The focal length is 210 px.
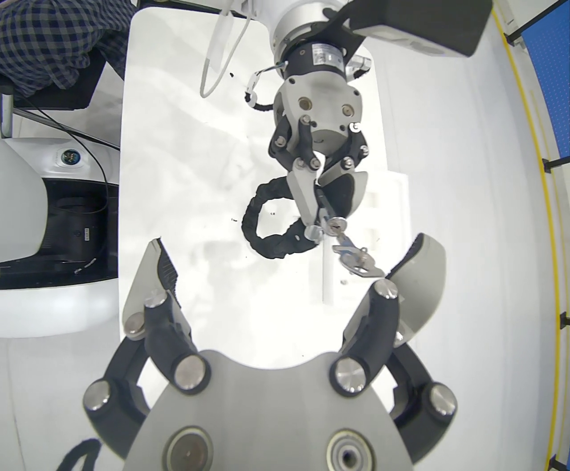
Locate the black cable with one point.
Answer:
[262,229]

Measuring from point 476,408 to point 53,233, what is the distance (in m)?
2.504

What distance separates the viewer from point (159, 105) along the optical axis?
41.4cm

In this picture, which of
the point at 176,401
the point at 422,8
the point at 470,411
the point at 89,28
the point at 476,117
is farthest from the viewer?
the point at 476,117

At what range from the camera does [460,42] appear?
0.101 metres

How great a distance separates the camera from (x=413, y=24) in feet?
0.311

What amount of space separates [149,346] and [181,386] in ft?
0.065

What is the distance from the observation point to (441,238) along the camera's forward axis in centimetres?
133.5

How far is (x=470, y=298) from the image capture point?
1.353 metres

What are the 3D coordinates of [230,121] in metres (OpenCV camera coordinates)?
(-0.100, -0.226, 0.449)

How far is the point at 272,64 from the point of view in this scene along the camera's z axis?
0.483m

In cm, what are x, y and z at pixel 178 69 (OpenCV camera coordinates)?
(-20.8, -33.0, 42.9)

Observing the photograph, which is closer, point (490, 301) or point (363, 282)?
point (363, 282)

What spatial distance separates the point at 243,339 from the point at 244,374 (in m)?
0.408

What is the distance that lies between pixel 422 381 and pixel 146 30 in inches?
26.50

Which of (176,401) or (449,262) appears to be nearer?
(176,401)

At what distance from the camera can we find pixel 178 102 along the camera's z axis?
1.392ft

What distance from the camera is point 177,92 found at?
425 mm
